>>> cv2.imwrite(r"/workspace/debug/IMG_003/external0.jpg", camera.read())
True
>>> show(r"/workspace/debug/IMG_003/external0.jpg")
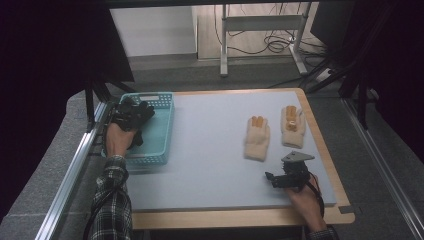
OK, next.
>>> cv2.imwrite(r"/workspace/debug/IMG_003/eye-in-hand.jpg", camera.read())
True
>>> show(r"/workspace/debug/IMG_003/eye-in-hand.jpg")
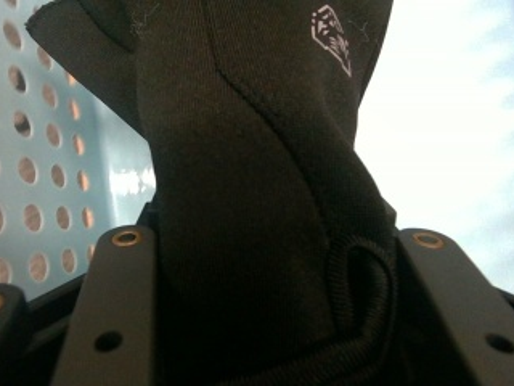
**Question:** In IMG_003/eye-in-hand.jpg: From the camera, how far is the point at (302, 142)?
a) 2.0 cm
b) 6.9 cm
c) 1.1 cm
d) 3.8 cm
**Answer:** b

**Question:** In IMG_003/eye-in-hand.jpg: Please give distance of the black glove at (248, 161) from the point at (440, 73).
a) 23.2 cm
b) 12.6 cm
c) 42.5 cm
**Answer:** b

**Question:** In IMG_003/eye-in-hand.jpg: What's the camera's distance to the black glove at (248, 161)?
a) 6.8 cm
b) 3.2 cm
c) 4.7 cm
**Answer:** a

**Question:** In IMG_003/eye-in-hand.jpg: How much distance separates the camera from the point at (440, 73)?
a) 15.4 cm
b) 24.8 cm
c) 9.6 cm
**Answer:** a

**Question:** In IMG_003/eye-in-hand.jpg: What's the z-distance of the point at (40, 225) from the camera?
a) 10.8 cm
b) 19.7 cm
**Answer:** a

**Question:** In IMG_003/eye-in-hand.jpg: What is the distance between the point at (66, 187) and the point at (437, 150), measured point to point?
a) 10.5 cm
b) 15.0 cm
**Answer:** b

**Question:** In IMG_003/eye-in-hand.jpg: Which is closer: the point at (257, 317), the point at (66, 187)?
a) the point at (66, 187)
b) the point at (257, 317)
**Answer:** b

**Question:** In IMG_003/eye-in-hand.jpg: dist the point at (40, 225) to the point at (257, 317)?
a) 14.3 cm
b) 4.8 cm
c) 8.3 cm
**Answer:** c

